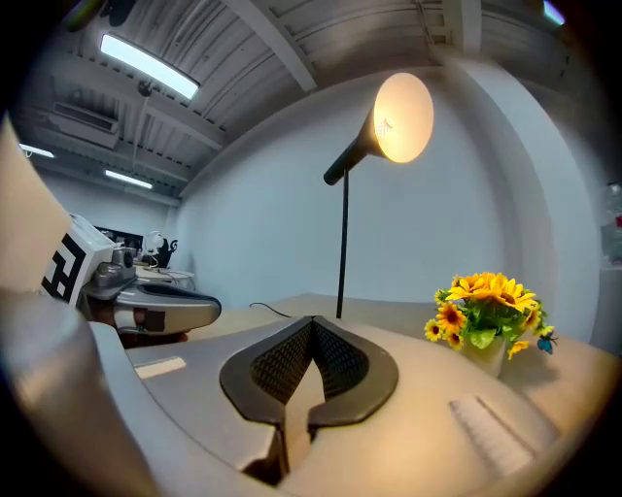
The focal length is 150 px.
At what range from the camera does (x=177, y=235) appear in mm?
3022

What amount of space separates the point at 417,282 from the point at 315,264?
2.025ft

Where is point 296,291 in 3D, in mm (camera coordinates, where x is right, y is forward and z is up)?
(-108, 1030, -339)

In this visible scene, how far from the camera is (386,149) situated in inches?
7.93

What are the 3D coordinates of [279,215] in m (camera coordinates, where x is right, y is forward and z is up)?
(-0.271, 1.199, 0.244)

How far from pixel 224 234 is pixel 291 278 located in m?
1.17

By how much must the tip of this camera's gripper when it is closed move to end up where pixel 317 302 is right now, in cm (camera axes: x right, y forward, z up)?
(3.4, 57.9, -22.7)

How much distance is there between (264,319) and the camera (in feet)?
1.38

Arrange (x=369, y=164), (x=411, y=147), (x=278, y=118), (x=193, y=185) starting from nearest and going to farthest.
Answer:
(x=411, y=147) < (x=369, y=164) < (x=278, y=118) < (x=193, y=185)

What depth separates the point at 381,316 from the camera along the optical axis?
0.46 m

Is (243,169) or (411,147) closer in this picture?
(411,147)

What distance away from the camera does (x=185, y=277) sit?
109.7cm

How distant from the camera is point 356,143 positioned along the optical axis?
268mm

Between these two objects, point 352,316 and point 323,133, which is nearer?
point 352,316

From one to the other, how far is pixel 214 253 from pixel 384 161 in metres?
2.10

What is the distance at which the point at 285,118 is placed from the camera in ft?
4.49

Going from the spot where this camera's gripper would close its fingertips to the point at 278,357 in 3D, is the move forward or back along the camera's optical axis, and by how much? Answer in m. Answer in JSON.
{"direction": "back", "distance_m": 0.043}

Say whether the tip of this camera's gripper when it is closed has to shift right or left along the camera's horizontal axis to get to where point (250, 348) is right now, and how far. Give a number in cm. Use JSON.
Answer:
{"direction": "left", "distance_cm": 2.2}

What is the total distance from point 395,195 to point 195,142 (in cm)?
360.0

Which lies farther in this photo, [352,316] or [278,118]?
[278,118]

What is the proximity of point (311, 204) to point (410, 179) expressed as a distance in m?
0.67

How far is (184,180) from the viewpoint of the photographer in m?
2.89

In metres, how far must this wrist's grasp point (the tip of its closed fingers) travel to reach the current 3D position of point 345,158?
0.35

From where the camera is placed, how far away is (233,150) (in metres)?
1.87

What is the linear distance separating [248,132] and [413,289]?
2454mm

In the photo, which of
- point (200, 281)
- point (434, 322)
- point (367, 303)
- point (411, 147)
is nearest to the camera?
point (434, 322)

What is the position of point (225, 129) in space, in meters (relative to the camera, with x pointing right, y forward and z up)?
(-1.517, 1.971, 2.046)
